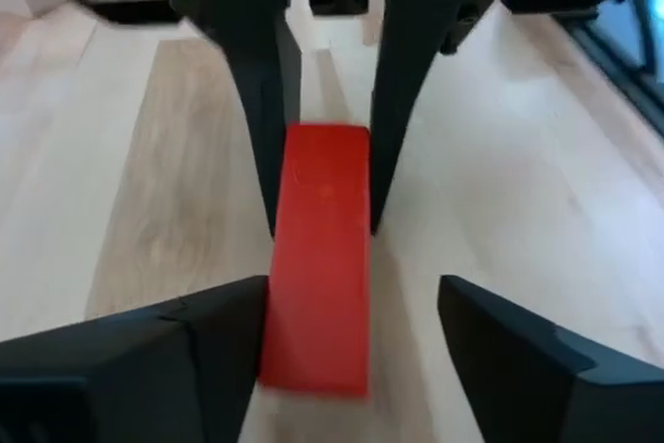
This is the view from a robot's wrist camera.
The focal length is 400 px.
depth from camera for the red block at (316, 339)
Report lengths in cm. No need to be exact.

9 centimeters

